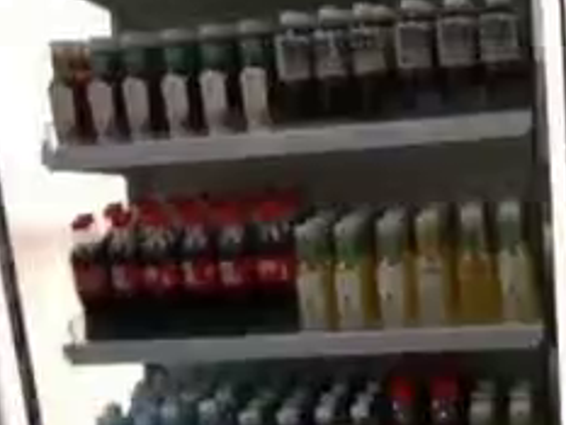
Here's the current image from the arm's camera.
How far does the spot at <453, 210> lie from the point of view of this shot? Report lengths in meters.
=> About 1.44 m
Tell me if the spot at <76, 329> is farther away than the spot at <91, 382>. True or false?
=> False
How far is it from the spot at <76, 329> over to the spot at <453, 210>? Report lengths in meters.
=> About 0.75 m
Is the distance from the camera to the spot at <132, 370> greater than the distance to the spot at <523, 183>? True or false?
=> True
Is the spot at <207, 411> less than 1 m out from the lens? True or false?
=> False
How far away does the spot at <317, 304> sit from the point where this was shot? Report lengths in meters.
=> About 1.43 m
